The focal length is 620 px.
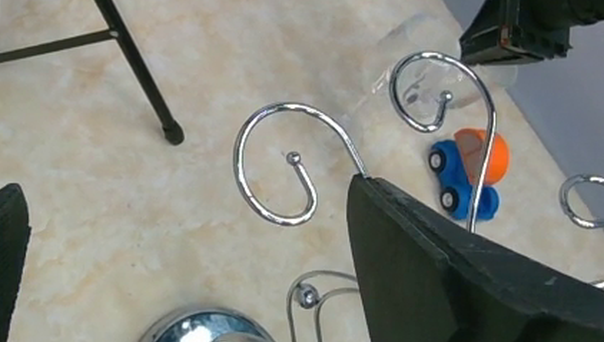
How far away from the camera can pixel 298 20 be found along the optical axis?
77.1cm

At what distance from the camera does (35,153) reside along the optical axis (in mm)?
544

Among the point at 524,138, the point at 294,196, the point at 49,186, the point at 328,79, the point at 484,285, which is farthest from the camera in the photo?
the point at 524,138

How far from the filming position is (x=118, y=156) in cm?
58.2

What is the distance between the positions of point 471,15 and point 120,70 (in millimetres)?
586

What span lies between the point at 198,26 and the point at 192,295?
30.8cm

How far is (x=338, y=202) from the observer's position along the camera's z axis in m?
0.681

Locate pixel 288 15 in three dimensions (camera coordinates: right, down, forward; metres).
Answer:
(-0.018, -0.195, 0.767)

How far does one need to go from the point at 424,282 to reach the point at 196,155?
53.2cm

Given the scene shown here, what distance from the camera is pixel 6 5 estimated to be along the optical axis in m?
0.591

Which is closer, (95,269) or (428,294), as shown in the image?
(428,294)

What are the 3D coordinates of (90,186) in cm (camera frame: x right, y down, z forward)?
(-19.7, 1.6, 55.7)

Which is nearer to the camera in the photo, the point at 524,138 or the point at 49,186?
the point at 49,186

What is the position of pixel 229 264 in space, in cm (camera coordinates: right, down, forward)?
(-7.0, 8.8, 59.4)

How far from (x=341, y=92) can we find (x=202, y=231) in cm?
26.1

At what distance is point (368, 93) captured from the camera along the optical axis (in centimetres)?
76.4

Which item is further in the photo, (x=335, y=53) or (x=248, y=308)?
(x=335, y=53)

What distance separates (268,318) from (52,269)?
20.2 centimetres

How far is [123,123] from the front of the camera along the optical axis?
60.0 centimetres

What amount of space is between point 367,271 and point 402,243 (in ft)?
0.083

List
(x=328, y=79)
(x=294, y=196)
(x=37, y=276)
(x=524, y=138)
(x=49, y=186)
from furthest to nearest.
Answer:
(x=524, y=138)
(x=328, y=79)
(x=294, y=196)
(x=49, y=186)
(x=37, y=276)

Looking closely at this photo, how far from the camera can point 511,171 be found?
0.825 meters

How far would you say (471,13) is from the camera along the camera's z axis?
0.981 m
